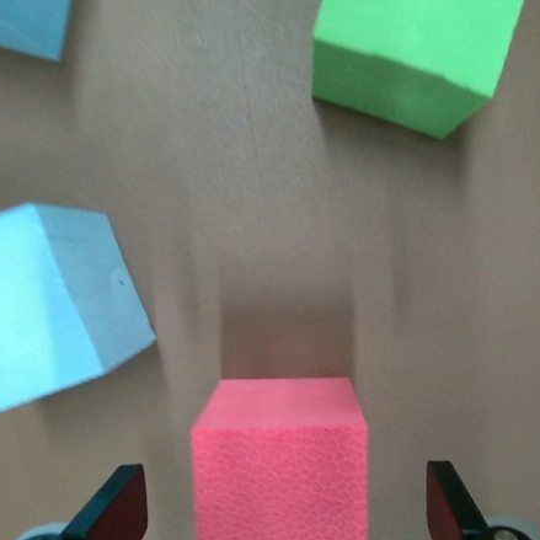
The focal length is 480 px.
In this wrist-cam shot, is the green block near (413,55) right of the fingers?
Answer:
Yes.
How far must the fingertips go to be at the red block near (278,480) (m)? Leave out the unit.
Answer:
0.005
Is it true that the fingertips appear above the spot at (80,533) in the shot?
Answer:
Yes.
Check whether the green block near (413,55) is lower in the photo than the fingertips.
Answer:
No.
